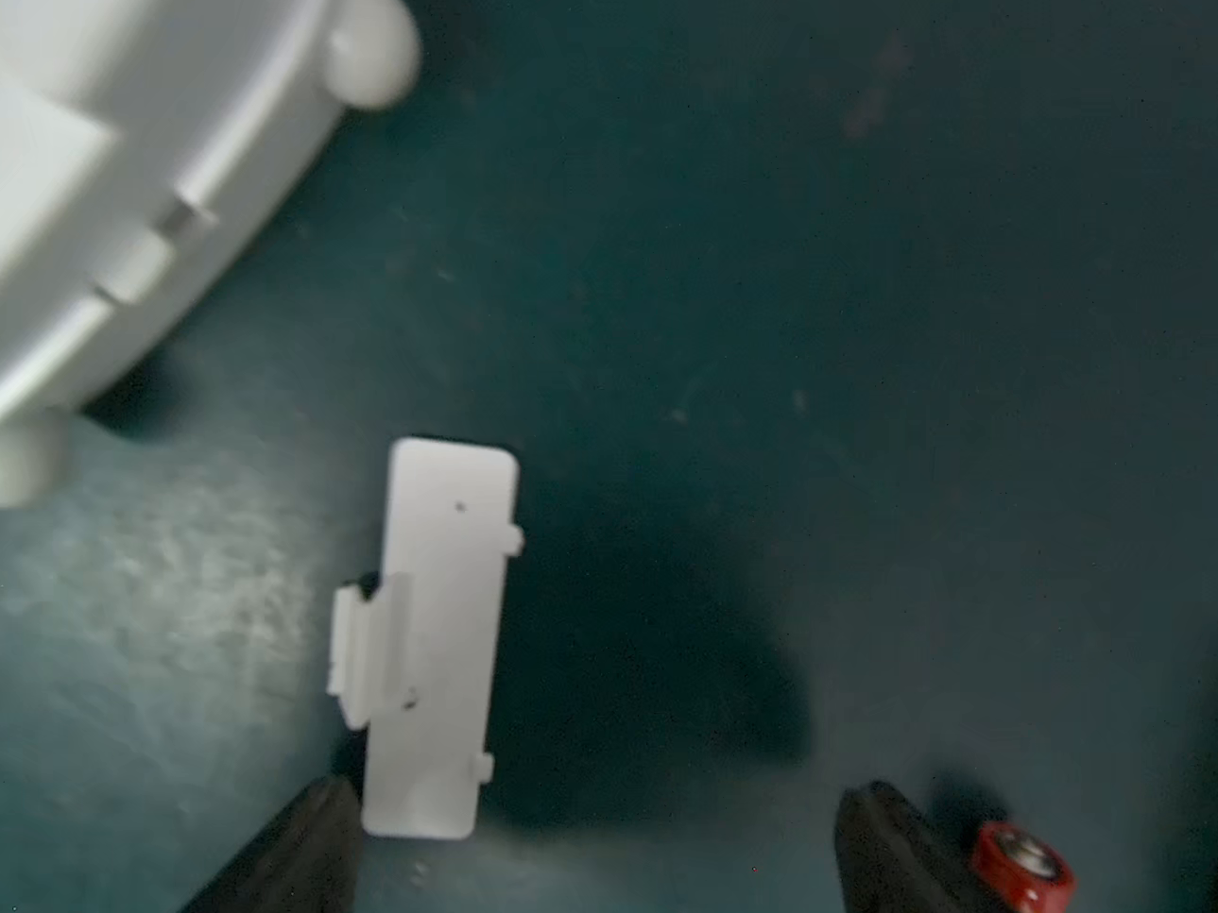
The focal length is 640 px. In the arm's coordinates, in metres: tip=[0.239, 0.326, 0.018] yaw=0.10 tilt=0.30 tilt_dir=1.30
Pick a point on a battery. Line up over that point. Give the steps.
Battery: pixel (1027, 876)
Going straight down, the gripper lands at: (576, 783)
Offset right in the picture ≈ 0.073 m
Offset up in the picture ≈ -0.013 m
Picture right, in the arm's axes = (cos(yaw), sin(yaw)) = (cos(0.10), sin(0.10)) = (0.995, 0.100)
Picture up, in the arm's axes = (-sin(yaw), cos(yaw)) = (-0.100, 0.995)
Move = offset right × picture right + offset up × picture up = 0.073 × (0.995, 0.100) + (-0.013) × (-0.100, 0.995) = (0.074, -0.006) m
Target = tip + move = (0.239, 0.326) + (0.074, -0.006) = (0.313, 0.320) m
Length of the move = √(0.074² + (-0.006)²) = 0.074 m
Lined up already (within 0.02 m)? 0.074 ≥ 0.02, so no
